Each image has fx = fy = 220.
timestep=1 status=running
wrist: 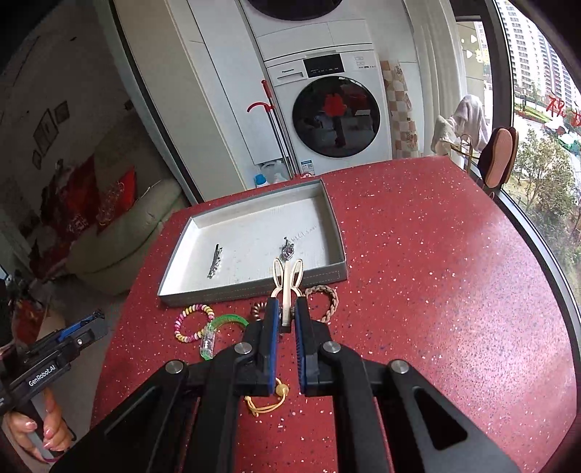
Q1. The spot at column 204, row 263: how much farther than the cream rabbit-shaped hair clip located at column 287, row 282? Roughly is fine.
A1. 0.25 m

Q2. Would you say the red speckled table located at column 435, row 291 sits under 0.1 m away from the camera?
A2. nope

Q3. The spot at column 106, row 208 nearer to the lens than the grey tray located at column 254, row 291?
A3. nope

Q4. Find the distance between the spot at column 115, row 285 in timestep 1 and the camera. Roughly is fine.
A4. 1.09 m

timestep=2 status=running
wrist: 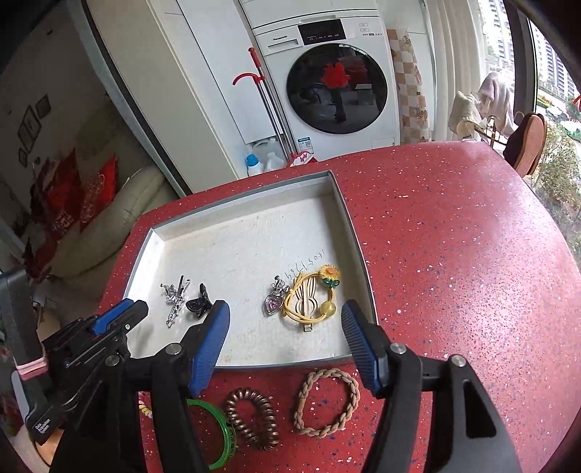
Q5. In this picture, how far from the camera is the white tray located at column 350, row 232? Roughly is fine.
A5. 0.20 m

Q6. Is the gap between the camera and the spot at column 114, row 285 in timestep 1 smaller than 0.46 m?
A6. nope

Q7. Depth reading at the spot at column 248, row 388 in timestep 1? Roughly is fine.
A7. 0.06 m

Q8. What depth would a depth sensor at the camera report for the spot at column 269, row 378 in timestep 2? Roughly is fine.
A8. 0.17 m

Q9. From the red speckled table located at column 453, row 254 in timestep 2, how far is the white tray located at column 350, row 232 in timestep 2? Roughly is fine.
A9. 0.11 m

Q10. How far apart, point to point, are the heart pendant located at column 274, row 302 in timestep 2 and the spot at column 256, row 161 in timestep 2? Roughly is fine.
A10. 1.03 m

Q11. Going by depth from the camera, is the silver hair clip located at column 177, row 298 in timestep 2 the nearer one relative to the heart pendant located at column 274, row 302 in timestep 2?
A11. nope

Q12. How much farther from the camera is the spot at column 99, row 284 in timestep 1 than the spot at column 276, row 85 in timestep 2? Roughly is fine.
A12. 0.23 m

